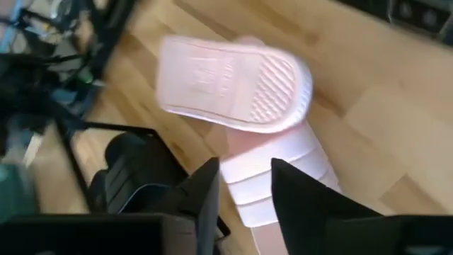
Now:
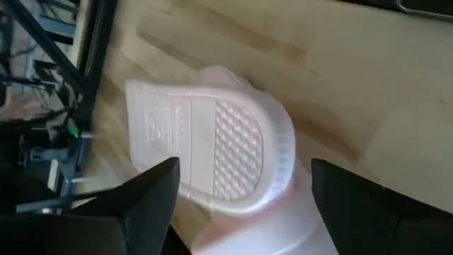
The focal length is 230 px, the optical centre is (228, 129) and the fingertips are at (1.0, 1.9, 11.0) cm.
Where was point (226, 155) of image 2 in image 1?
[264, 93]
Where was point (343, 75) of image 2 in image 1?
[345, 59]
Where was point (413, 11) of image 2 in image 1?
[397, 24]
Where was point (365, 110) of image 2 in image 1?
[355, 83]
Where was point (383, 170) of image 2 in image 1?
[359, 124]
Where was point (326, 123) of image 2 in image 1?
[326, 90]
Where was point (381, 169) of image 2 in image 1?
[358, 123]
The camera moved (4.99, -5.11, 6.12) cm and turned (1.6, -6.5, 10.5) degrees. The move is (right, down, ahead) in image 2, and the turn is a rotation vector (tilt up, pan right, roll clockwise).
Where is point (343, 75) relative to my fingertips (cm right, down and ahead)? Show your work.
In image 1: (345, 59)
Lens distortion: small
Without the rotation = (345, 59) rotated by (-1.6, 6.5, -10.5) degrees = (363, 38)
Parallax in y = 38 - 75 = -37 px
Pixels from centre = 38 - 129 = -91 px
Depth = (focal length × move down - pixels from centre × move ahead) / parallax = (230 × (-5.11) - (-91) × 6.12) / (-37) = (-1175.3 - (-556.92)) / (-37) = -618.38 / (-37) = 16.7 cm
Right of the camera = (x - centre x) × depth / focal length = (343 - 228) × 16.7 / 230 = 8.3 cm
Down from the camera = (y - centre y) × depth / focal length = (75 - 129) × 16.7 / 230 = -3.9 cm
Offset = (right, down, depth) - fingertips = (8.3, -3.9, 16.7) - (1.0, 1.9, 11.0) = (7.3, -5.8, 5.7) cm
If I closed now, would that point be between the fingertips? no
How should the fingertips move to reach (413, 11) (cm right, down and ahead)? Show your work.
In image 1: (397, 24)
Lens distortion: small, but the point shifts too little to triangulate reliably
Estimated depth ≈ 13.7 cm
Right of the camera ≈ 11.2 cm
Down from the camera ≈ -7.1 cm
Offset = (right, down, depth) - fingertips = (11.2, -7.1, 13.7) - (1.0, 1.9, 11.0) = (10.2, -9.0, 2.7) cm
If I closed now, would that point be between the fingertips? no
